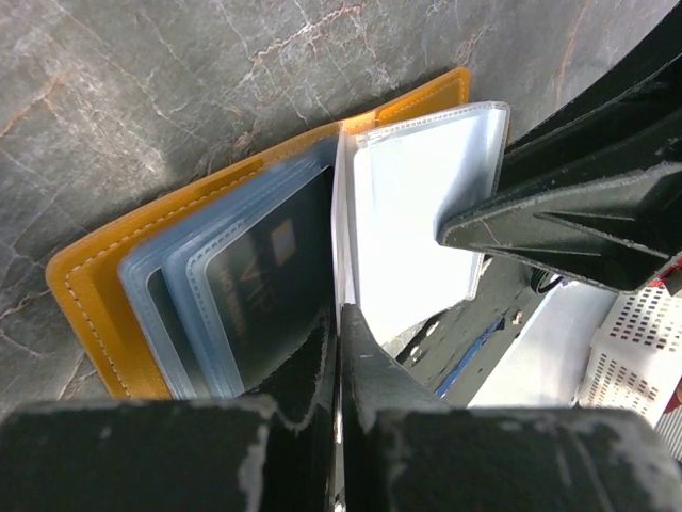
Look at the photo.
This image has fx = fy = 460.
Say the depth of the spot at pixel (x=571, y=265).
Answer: Looking through the camera, the spot at pixel (x=571, y=265) is about 180 millimetres away.
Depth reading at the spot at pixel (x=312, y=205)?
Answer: From where the picture was taken, the spot at pixel (x=312, y=205) is about 128 millimetres away.
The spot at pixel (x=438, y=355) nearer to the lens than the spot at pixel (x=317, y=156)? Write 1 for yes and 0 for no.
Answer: 0
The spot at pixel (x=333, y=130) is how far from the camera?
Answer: The distance from the camera to the spot at pixel (x=333, y=130) is 139 millimetres.
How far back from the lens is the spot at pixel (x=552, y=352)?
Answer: The camera sees the spot at pixel (x=552, y=352) at a depth of 489 millimetres.
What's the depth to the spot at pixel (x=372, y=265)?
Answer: The distance between the lens and the spot at pixel (x=372, y=265) is 170 millimetres.
